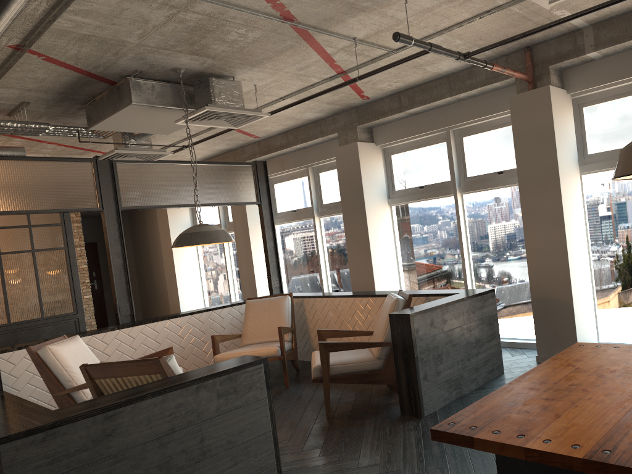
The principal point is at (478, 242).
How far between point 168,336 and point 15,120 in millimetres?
2625

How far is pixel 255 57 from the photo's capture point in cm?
441

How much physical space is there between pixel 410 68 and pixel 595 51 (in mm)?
1834

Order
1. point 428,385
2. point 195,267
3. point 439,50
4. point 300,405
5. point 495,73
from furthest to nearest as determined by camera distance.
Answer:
point 195,267 > point 495,73 > point 300,405 > point 428,385 > point 439,50

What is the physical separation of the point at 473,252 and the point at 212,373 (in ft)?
12.3

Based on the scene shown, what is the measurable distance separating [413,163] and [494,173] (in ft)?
4.23

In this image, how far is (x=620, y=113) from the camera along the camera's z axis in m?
5.01

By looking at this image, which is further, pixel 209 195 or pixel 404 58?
pixel 209 195

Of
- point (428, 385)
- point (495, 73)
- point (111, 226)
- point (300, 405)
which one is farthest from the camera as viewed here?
point (111, 226)

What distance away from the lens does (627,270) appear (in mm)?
5099

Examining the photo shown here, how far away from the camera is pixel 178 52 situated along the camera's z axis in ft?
13.5

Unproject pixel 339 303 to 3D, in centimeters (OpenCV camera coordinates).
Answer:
(-161, 71, 594)

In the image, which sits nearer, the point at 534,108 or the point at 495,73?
the point at 534,108

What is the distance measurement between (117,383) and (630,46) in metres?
4.63

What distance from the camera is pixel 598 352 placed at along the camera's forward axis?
2424mm

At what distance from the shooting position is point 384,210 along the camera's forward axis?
268 inches

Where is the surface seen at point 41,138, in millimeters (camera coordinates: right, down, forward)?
(-5294, -1254, 6213)

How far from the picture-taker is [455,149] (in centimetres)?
618

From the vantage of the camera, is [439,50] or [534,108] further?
[534,108]

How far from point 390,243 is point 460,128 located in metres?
1.84

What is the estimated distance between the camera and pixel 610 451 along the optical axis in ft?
4.67

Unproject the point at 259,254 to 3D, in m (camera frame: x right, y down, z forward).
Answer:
(-3.56, 0.20, 8.33)

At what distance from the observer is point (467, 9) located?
394cm
